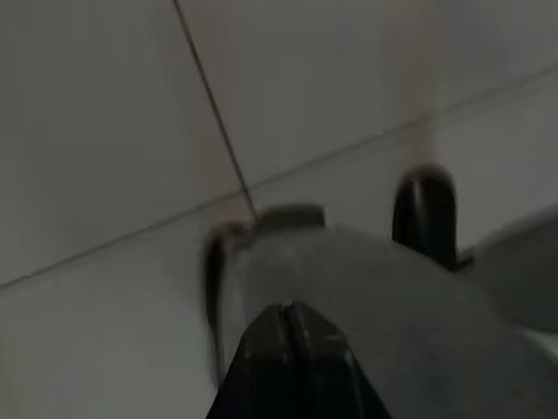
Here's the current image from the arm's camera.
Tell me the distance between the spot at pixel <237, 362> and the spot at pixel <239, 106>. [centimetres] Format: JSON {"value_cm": 51.7}
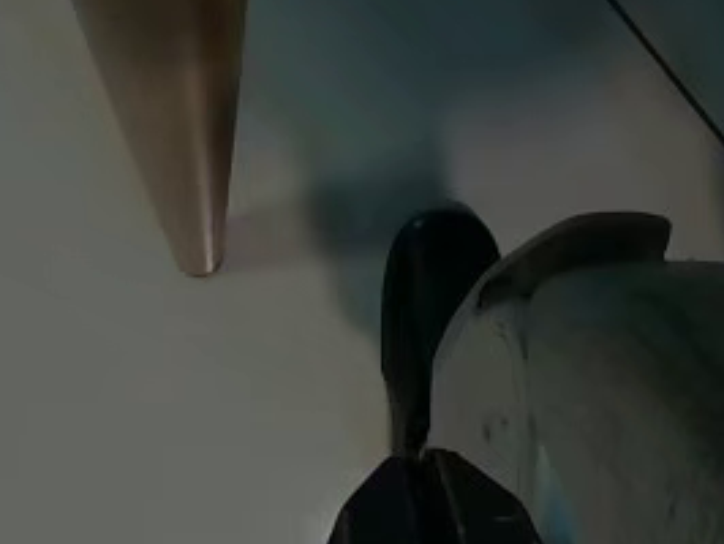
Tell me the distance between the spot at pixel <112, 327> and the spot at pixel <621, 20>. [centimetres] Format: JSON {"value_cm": 32.5}
